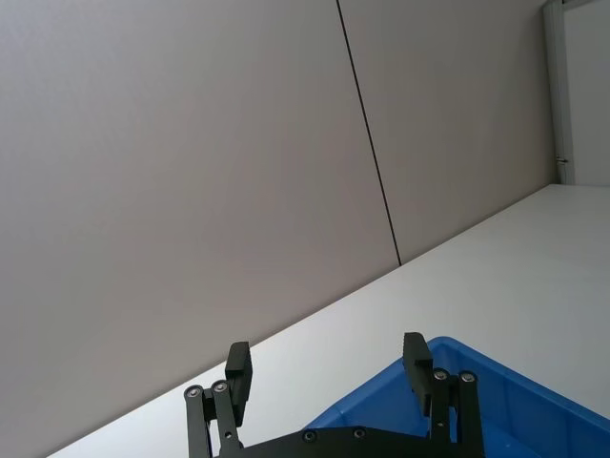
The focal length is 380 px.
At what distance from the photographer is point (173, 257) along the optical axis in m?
0.471

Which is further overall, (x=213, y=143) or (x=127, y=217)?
(x=213, y=143)

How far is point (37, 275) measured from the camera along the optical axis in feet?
1.347

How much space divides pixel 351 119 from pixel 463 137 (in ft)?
0.771

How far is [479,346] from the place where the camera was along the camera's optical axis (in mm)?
423

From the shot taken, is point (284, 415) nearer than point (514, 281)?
Yes

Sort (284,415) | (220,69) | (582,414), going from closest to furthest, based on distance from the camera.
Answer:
(582,414) < (284,415) < (220,69)

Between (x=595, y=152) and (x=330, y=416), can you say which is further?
(x=595, y=152)

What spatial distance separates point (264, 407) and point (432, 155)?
0.477m

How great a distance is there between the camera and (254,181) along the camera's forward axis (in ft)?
1.677

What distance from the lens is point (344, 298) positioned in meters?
0.603

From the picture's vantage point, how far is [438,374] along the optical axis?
0.155 m

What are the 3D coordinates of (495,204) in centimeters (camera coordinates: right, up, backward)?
(37.1, 3.7, -73.6)

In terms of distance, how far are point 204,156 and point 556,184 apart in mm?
726

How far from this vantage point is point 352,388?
41.5 centimetres

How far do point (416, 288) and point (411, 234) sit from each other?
0.119 meters

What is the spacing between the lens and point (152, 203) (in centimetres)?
45.3

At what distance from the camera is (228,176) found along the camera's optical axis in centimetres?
49.4

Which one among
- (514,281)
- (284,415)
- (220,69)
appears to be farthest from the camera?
(514,281)

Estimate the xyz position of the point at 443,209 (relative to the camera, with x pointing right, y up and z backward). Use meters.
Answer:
(0.250, 0.025, -0.683)

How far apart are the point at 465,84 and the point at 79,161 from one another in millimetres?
603

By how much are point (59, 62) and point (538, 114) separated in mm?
796

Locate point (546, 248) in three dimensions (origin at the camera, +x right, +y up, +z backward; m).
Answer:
(0.373, -0.039, -0.578)
